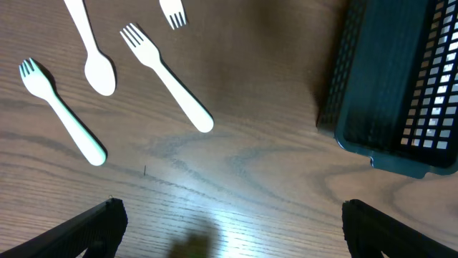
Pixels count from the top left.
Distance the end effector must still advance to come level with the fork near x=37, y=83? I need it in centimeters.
20.6 cm
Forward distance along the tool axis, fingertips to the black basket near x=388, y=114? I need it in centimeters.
20.8 cm
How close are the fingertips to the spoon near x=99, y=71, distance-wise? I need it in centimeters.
27.4 cm
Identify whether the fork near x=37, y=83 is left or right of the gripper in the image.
left
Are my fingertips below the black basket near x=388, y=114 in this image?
yes
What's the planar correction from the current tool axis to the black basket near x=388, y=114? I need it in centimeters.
20.6 cm to the right, 4.2 cm down
